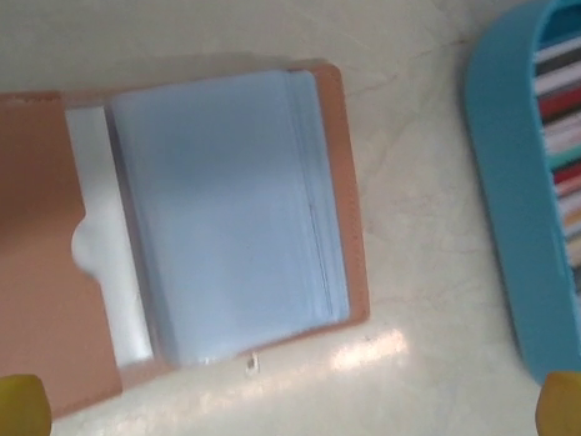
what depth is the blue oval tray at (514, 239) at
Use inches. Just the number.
8.0
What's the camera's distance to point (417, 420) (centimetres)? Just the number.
22.2
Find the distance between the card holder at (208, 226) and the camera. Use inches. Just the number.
6.9
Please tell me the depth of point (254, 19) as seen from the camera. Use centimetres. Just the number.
18.2
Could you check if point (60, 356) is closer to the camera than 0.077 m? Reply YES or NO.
NO
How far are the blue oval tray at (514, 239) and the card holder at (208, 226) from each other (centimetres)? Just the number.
12.6
